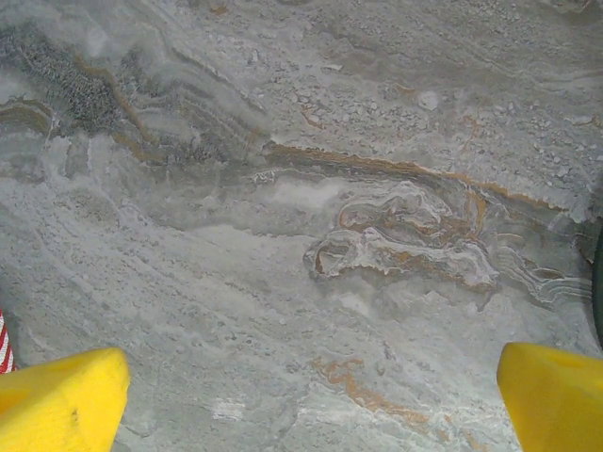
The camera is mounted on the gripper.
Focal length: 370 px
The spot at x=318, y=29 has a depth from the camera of 19cm.
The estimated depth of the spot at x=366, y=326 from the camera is 20cm.
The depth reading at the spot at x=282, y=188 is 20cm.
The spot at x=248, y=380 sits 20cm from the camera.
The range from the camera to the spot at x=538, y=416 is 8cm.
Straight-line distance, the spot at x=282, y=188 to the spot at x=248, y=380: 11cm.
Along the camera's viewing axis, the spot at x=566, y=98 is 20cm out.
